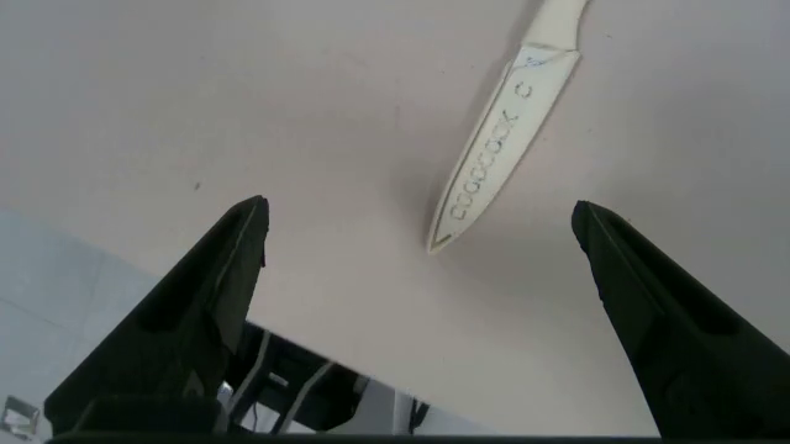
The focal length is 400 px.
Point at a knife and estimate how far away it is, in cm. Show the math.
Location: (536, 74)
Edges: (483, 112), (531, 139)
Size in pixels = sqrt((531 - 483)**2 + (139 - 112)**2) = 55 px
Physical size ~ 2.6 cm
Depth = focal length * physical size / size in pixels = 400 * 2.6 / 55 = 18.9 cm
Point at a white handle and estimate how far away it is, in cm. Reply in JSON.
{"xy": [552, 30], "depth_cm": 18.4}
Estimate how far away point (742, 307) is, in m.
0.191
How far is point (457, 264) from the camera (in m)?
0.204
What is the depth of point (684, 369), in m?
0.078
